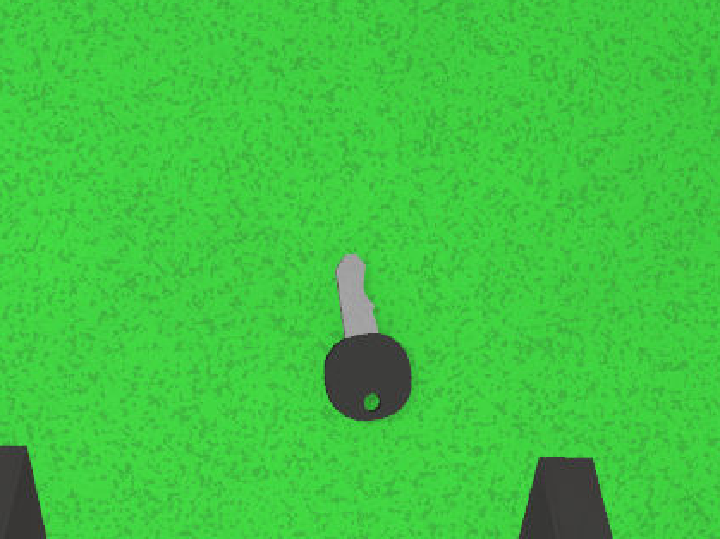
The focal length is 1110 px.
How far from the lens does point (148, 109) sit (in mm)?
245

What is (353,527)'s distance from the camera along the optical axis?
0.251 metres

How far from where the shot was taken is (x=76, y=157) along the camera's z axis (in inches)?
9.51

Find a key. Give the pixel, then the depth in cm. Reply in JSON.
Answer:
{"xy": [363, 354], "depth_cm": 24.9}

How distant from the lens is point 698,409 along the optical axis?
0.267 m

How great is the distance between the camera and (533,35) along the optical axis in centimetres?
26.3

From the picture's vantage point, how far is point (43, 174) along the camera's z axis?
0.788 feet

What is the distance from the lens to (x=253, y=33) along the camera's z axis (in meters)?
0.250

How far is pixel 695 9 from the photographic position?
270 mm

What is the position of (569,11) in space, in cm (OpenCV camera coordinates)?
(4.9, -6.1, 26.4)
